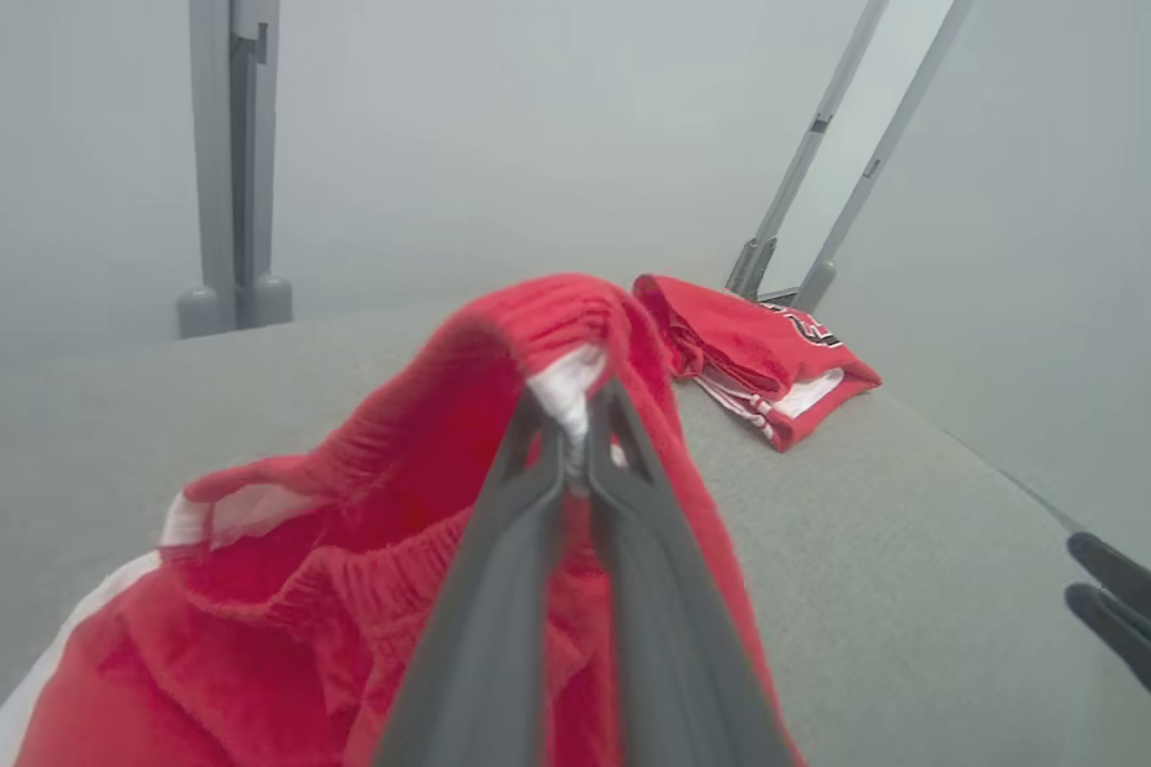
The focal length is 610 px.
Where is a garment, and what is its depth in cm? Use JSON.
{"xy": [775, 367], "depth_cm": 49.1}
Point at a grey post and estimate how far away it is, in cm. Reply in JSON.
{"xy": [818, 274], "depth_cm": 114.0}
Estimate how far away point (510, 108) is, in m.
0.729
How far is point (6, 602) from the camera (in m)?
0.215
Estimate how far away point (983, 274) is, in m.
0.892
